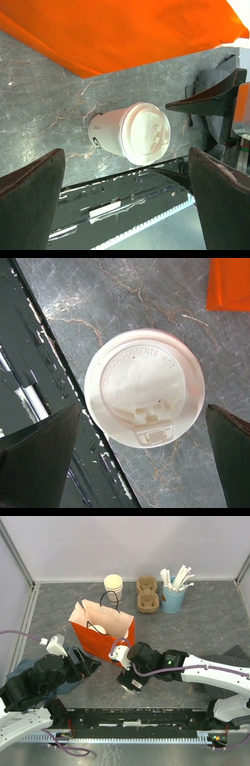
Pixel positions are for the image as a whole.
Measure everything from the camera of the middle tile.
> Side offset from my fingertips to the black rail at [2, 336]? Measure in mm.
166 millimeters left
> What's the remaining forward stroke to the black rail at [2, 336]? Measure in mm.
Approx. 129 millimeters
